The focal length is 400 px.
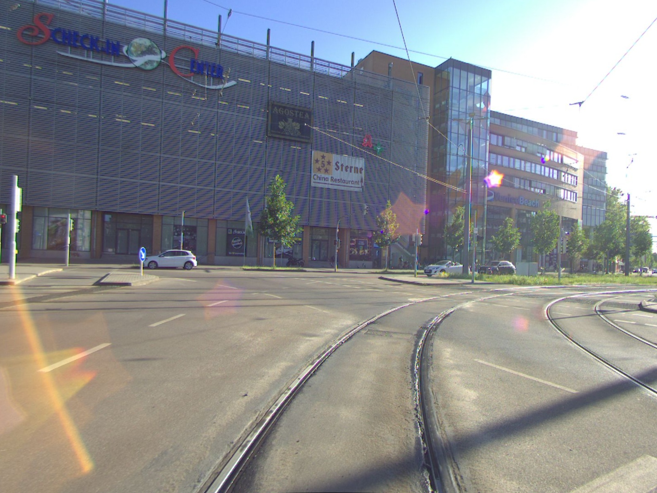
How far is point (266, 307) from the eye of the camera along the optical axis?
944 centimetres

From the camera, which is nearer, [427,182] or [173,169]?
[173,169]

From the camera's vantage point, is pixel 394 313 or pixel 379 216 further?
pixel 379 216

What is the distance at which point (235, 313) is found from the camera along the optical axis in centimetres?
826

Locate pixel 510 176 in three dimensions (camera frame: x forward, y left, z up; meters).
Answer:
(68.72, -31.07, 11.40)

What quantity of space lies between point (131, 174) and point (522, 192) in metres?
61.6

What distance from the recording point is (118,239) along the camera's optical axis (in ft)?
136

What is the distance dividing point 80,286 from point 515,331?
11383 millimetres

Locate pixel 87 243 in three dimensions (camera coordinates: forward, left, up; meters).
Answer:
(38.62, 22.81, 0.28)

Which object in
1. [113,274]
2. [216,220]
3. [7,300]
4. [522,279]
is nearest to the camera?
[7,300]

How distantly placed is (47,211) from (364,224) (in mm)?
32963

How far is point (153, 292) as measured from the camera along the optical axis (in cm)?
1134

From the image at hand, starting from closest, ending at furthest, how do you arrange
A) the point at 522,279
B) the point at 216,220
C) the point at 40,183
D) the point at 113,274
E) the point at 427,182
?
the point at 113,274
the point at 522,279
the point at 40,183
the point at 216,220
the point at 427,182

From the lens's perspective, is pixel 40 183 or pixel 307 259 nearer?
pixel 40 183

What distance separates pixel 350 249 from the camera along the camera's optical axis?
50.1 m

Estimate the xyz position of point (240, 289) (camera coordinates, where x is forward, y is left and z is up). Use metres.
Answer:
(13.12, 2.86, -1.36)

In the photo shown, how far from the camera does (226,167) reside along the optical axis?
43.1 meters

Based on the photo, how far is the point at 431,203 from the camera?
6177 centimetres

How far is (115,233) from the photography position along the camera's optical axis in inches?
1627

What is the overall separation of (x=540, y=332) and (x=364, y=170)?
142 feet

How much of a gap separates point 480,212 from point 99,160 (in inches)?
1974

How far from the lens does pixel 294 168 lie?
46.2 meters

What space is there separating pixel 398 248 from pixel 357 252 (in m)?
6.67
